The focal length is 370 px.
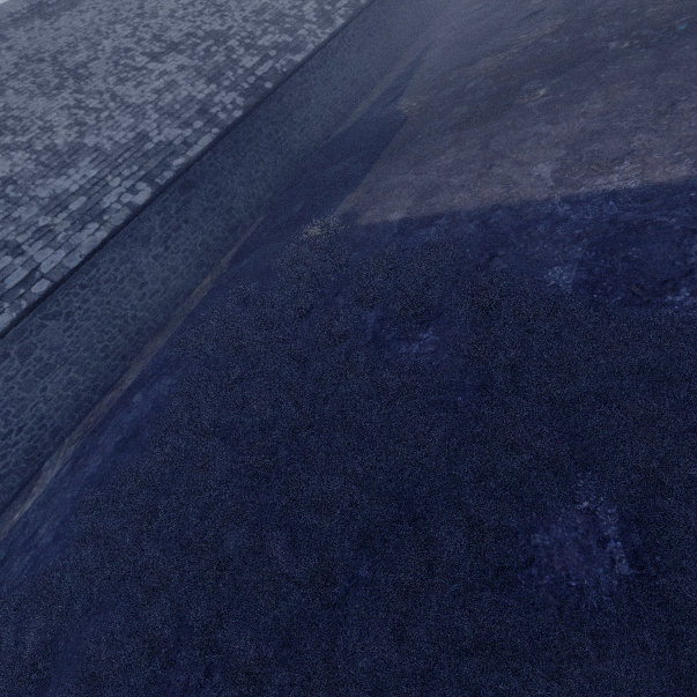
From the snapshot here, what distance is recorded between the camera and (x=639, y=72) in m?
8.15

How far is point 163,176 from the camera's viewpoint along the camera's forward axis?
1144cm

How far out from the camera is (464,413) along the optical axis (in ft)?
16.6

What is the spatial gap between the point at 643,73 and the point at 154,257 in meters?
13.4

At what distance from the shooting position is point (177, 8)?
14715 mm

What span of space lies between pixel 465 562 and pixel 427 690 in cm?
108

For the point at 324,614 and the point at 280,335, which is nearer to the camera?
the point at 324,614

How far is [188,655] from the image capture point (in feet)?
14.8

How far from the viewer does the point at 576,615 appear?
3.02 metres

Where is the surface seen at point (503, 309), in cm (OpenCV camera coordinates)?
(227, -58, 539)

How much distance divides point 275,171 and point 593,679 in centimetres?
1581

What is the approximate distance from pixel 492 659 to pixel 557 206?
6.86 meters

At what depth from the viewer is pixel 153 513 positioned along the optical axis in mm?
6417

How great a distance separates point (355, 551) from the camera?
4309mm

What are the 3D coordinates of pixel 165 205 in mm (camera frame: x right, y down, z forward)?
(-5740, -4520, 11627)

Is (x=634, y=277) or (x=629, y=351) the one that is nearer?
(x=629, y=351)

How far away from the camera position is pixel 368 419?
5245 mm

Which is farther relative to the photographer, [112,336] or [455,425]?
[112,336]

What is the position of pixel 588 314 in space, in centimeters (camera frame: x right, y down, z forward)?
(295, -42, 451)

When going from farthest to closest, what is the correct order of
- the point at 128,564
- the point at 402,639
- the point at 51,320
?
1. the point at 51,320
2. the point at 128,564
3. the point at 402,639

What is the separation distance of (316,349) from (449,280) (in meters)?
2.80

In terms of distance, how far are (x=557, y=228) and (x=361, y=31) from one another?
17.0 metres

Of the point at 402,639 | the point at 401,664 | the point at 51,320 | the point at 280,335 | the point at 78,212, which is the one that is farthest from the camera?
the point at 78,212
